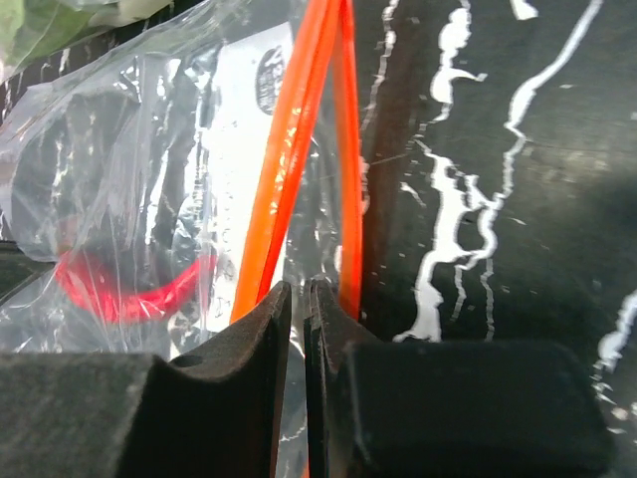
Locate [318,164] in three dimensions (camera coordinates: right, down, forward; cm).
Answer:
(0.0, -3.1, 15.7)

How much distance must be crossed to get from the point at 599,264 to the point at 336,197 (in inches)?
3.44

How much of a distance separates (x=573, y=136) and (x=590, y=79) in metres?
0.015

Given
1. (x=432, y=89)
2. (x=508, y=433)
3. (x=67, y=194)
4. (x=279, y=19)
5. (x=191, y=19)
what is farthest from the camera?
(x=67, y=194)

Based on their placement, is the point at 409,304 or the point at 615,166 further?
the point at 409,304

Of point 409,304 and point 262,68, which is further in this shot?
point 262,68

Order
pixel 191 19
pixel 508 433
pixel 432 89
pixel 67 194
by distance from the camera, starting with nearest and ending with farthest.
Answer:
1. pixel 508 433
2. pixel 432 89
3. pixel 191 19
4. pixel 67 194

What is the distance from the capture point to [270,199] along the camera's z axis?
125mm

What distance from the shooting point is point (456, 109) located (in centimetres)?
12.5

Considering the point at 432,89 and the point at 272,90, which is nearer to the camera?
the point at 432,89

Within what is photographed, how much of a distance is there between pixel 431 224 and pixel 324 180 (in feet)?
0.153

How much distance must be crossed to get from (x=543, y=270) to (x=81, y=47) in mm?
321

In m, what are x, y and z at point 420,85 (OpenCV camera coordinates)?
(0.034, -0.053, 0.132)

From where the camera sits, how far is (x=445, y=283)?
130 millimetres

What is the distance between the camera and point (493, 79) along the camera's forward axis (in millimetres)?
118

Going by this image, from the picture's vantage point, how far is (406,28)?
13.3 centimetres

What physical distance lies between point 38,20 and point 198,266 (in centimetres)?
15.1

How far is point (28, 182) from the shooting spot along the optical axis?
1.105 feet

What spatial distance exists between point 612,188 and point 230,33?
167 mm

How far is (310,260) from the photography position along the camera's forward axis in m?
0.162

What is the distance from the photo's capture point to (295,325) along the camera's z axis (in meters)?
0.166

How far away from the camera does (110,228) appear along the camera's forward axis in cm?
25.7

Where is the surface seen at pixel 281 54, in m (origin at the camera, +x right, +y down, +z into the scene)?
(-0.016, -0.080, 0.165)

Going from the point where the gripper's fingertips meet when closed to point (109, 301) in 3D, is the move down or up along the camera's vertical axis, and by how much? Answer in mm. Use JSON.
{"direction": "down", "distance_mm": 22}

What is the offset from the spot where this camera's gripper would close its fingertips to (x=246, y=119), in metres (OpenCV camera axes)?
(-0.025, -0.074, 0.030)

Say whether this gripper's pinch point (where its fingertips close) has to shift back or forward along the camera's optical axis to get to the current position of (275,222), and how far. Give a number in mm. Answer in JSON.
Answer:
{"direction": "back", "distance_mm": 25}

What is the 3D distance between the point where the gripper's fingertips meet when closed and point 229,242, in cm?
5.7
